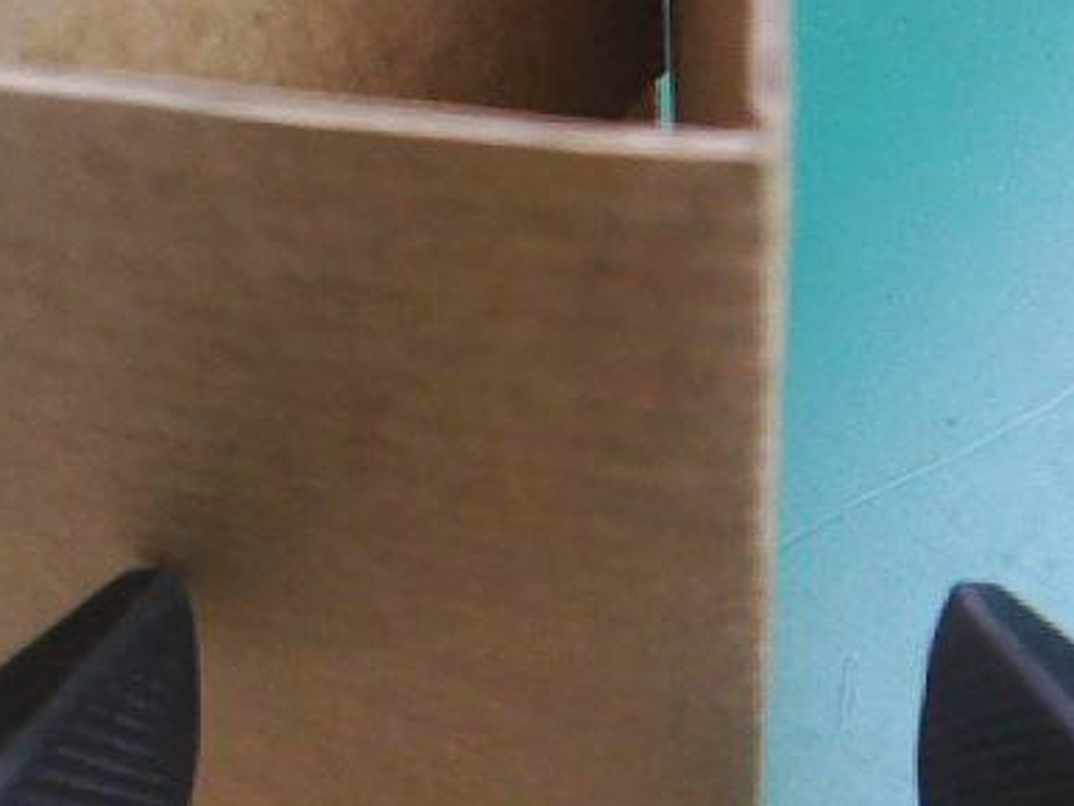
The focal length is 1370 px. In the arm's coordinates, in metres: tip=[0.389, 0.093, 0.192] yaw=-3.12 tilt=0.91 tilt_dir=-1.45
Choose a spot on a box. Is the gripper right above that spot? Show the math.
Box: at (355, 405)
Going straight down, the gripper lands at: (561, 674)
Offset right in the image ≈ -0.012 m
Offset up in the image ≈ 0.008 m
Image right, in the arm's axes = (cos(yaw), sin(yaw)) = (cos(-3.12), sin(-3.12)) = (-1.000, -0.022)
Image up, in the arm's axes = (-sin(yaw), cos(yaw)) = (0.022, -1.000)
Move = offset right · image right + offset up · image up = -0.012 · (-1.000, -0.022) + 0.008 · (0.022, -1.000) = (0.012, -0.008) m
New position = tip + move = (0.389, 0.093) + (0.012, -0.008) = (0.401, 0.085) m
Length of the move = √(0.012² + (-0.008)²) = 0.014 m
Lined up (within 0.02 m)? 0.014 < 0.02, so yes
